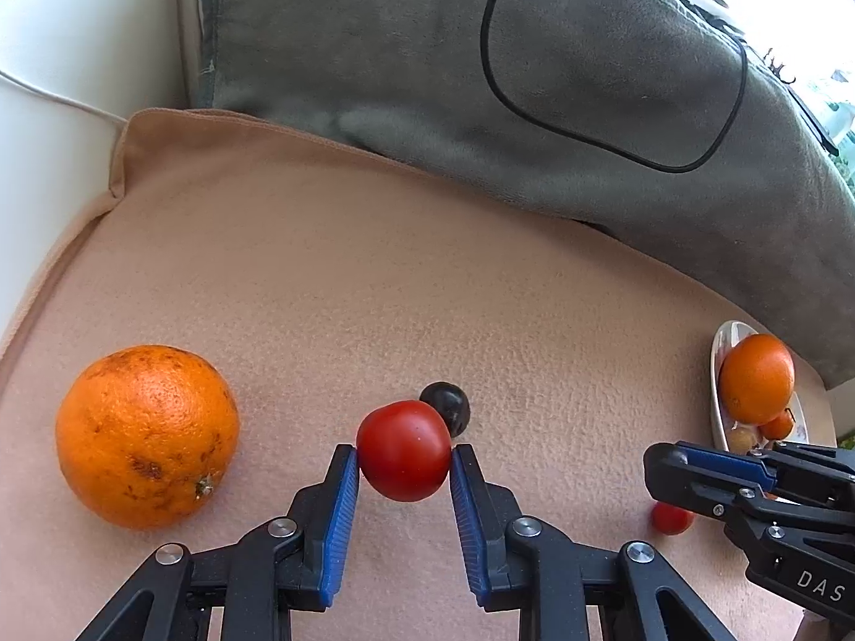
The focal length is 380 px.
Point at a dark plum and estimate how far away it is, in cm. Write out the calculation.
Position in the image: (450, 406)
Edges: (432, 384), (467, 426)
Size in pixels = sqrt((467 - 432)**2 + (426 - 384)**2) = 55 px
Real size ~ 2.4 cm
Depth = focal length * real size / size in pixels = 380 * 2.4 / 55 = 16.6 cm
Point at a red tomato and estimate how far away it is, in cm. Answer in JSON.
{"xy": [404, 442], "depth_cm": 11.2}
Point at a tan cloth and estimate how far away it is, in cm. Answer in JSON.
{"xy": [350, 293], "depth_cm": 19.1}
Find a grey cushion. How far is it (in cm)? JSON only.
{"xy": [536, 71], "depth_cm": 15.5}
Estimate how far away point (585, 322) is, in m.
0.216
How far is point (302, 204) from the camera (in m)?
0.210
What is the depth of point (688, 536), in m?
0.165
